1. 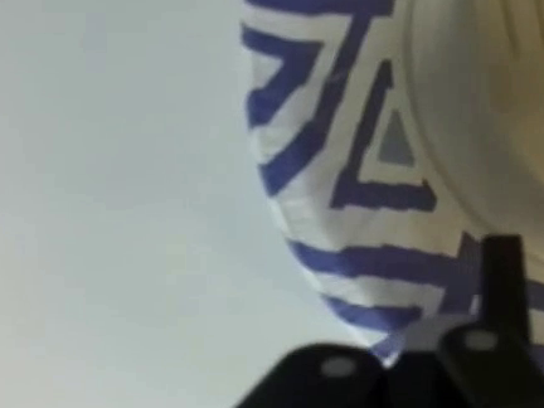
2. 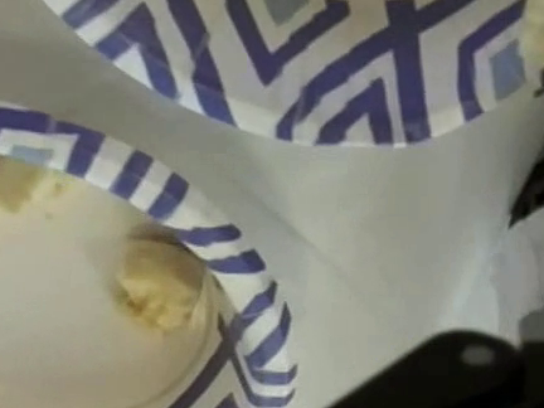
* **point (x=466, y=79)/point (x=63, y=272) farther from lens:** point (x=63, y=272)
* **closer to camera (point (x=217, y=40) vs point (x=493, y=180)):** point (x=217, y=40)
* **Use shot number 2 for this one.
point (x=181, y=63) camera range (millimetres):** 207
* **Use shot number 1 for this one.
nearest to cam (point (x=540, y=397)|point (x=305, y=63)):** point (x=540, y=397)
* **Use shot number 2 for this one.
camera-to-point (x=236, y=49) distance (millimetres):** 213
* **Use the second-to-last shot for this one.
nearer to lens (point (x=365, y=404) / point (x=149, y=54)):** point (x=365, y=404)
